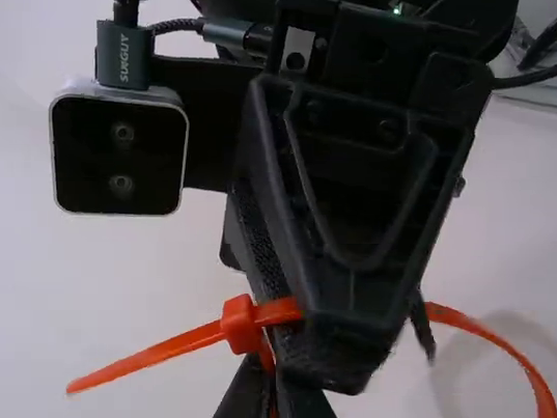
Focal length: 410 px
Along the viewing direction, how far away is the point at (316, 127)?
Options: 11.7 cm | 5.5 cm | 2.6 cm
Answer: 11.7 cm
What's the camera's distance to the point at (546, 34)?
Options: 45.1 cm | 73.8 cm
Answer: 73.8 cm
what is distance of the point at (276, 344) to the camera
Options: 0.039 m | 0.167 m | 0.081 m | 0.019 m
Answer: 0.081 m
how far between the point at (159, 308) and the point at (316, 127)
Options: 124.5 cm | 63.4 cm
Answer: 63.4 cm
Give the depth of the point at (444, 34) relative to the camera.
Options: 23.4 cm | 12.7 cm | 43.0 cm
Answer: 12.7 cm
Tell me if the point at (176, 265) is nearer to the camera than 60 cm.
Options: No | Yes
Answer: No
